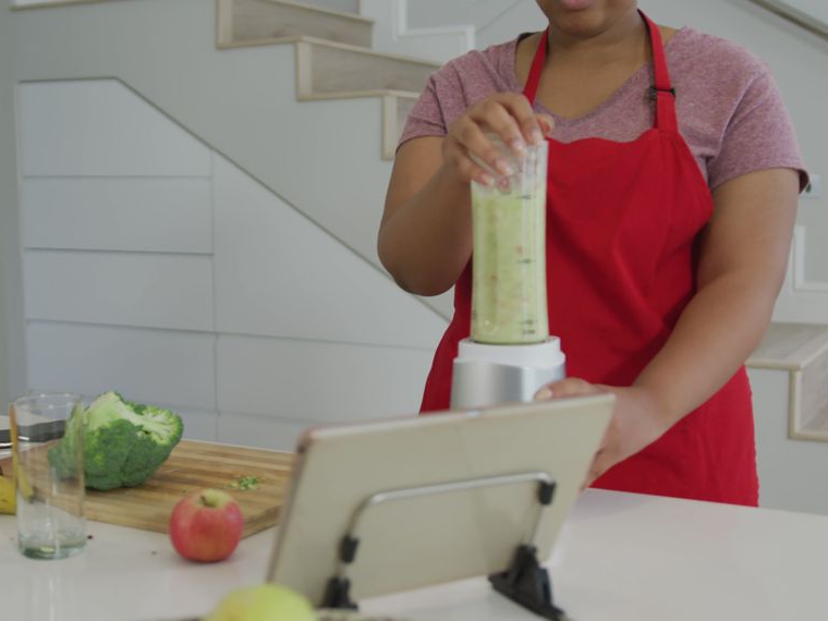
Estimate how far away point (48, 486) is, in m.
0.979
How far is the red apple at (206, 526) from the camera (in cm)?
94.9
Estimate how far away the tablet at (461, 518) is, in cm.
72.7
